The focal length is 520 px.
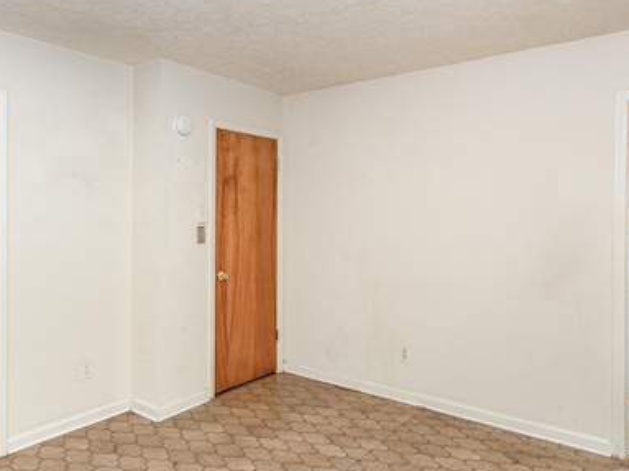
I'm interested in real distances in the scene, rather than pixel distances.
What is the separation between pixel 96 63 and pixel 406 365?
3.02 m

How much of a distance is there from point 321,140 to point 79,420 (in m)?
2.74

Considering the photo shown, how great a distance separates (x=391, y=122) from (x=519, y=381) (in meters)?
1.97

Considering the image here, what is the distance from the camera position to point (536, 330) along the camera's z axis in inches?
135

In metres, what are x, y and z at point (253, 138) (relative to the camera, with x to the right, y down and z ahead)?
(-0.50, -0.79, 4.12)

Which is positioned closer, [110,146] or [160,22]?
[160,22]

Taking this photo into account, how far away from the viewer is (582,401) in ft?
10.8

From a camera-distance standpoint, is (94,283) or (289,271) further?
(289,271)

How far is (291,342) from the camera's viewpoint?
14.8 ft

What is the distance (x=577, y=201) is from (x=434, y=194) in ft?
2.85

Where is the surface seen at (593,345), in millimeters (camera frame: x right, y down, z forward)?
(1617, 642, 3256)

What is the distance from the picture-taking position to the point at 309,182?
4345 mm

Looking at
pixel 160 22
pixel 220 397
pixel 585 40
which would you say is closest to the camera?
pixel 160 22

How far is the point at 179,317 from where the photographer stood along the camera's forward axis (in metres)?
3.55

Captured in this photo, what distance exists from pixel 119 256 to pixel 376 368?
2.09 m

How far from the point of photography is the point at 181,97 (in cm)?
346

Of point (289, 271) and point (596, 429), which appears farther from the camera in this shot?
point (289, 271)

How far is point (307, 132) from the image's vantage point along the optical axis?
433cm

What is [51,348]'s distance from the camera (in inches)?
119

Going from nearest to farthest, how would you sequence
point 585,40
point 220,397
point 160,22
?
1. point 160,22
2. point 585,40
3. point 220,397

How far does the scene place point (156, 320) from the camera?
340 centimetres

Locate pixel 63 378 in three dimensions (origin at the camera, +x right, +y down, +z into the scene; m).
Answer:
(-1.59, 0.90, 3.11)

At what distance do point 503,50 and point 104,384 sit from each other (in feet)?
11.1
